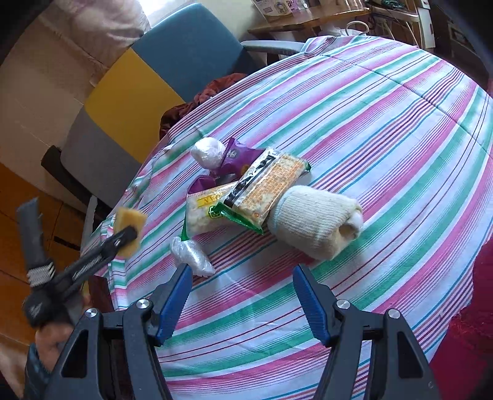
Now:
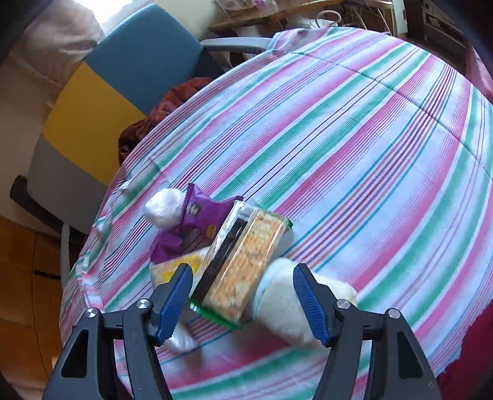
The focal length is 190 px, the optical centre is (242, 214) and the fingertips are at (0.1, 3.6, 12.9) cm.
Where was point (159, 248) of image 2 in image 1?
[197, 182]
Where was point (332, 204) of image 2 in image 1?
[342, 156]
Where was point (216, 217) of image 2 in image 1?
[250, 158]
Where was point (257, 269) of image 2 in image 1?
[280, 186]
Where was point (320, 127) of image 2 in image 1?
[337, 106]
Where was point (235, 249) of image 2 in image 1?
[264, 172]
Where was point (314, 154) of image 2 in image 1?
[330, 123]
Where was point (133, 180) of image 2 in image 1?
[177, 143]
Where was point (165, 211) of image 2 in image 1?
[210, 150]
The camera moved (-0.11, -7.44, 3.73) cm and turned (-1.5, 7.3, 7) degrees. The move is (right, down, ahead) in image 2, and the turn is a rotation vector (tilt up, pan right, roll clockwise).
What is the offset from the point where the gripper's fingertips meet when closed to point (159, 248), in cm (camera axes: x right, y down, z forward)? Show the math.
Match in image 1: (197, 182)
Lens distortion: small
Corrected for the turn = (197, 182) rotated by (1.5, -7.3, -7) degrees = (166, 183)
Shift in y = 183 - 248 = -65 px
Pixels from centre = 183 - 214 = -31 px
Depth = (focal length · move down - pixels from centre · move ahead) / shift = (190 · (-7.44) - (-31) · 3.73) / (-65) = (-1413.6 - (-115.63)) / (-65) = -1297.97 / (-65) = 20.0 cm
Right of the camera ≈ -9.6 cm
Down from the camera ≈ 3.9 cm
Offset = (right, down, depth) - fingertips = (-9.6, 3.9, 20.0) - (0.1, 3.6, 12.9) = (-9.7, 0.3, 7.1) cm
Would the fingertips close on that exact spot? no
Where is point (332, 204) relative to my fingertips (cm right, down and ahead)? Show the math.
Match in image 1: (342, 156)
Lens distortion: too large to triangulate
Estimated depth ≈ 15.9 cm
Right of the camera ≈ 8.2 cm
Down from the camera ≈ -1.0 cm
Offset = (right, down, depth) - fingertips = (8.2, -1.0, 15.9) - (0.1, 3.6, 12.9) = (8.1, -4.6, 3.0) cm
Would the fingertips close on that exact spot? no
